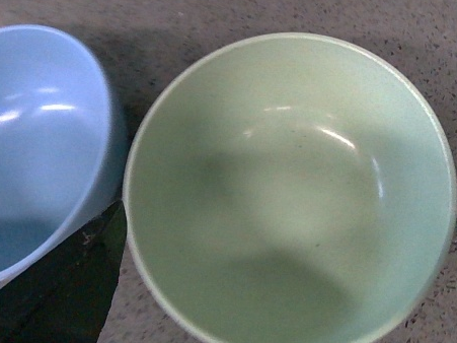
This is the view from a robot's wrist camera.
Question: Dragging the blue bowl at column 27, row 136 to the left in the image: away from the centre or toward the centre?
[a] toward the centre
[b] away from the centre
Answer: [b] away from the centre

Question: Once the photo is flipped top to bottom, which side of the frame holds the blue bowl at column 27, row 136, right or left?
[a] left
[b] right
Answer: [a] left

